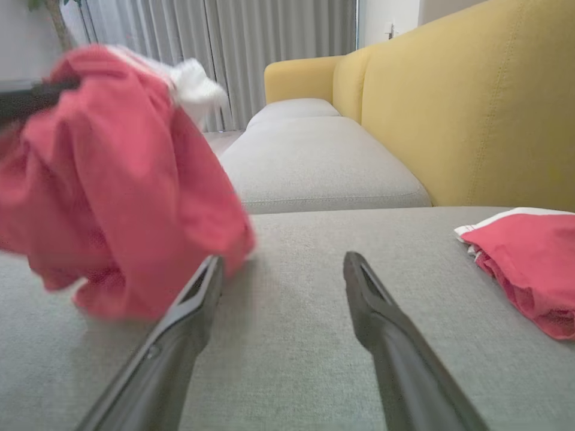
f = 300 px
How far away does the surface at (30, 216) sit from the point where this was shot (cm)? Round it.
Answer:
Somewhere near 15 centimetres.
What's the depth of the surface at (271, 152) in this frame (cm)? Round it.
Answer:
Around 84 centimetres.
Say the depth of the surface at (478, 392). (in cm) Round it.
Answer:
Depth: 18 centimetres.
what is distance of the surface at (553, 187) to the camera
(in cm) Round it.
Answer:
Its depth is about 53 centimetres.
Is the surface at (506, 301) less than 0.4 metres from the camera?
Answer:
yes
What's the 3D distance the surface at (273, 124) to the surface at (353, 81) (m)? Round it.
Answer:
0.63 metres
